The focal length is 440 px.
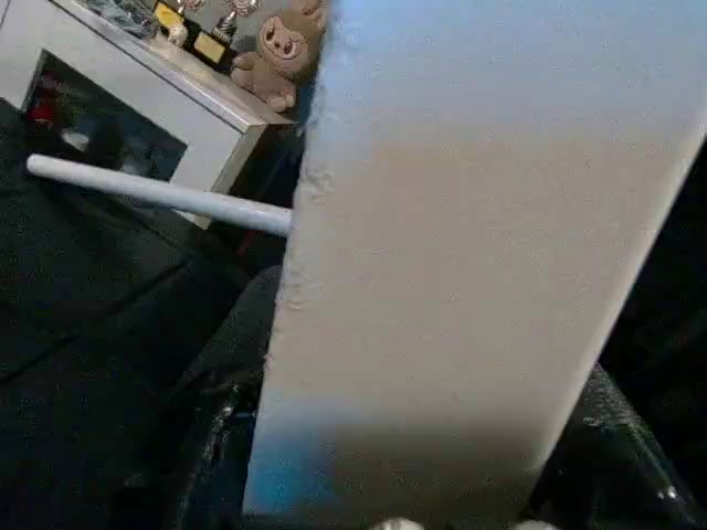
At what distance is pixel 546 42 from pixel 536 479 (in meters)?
0.06

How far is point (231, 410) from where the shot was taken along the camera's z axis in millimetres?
69

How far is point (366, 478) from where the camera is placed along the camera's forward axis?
68 mm

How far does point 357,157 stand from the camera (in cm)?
5.0

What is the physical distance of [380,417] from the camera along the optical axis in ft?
0.21

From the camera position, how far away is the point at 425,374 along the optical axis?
0.06 m

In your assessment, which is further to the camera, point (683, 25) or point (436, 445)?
point (436, 445)

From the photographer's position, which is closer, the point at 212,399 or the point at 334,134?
the point at 334,134

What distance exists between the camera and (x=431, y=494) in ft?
0.23

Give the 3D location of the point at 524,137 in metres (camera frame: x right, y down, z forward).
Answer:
(0.019, -0.015, 0.049)

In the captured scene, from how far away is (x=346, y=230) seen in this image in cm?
5.3

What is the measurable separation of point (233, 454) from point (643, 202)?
0.07 meters

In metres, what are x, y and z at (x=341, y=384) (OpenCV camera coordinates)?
(-0.002, 0.017, 0.062)

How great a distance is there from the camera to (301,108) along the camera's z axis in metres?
0.90

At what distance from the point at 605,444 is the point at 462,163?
0.05 metres

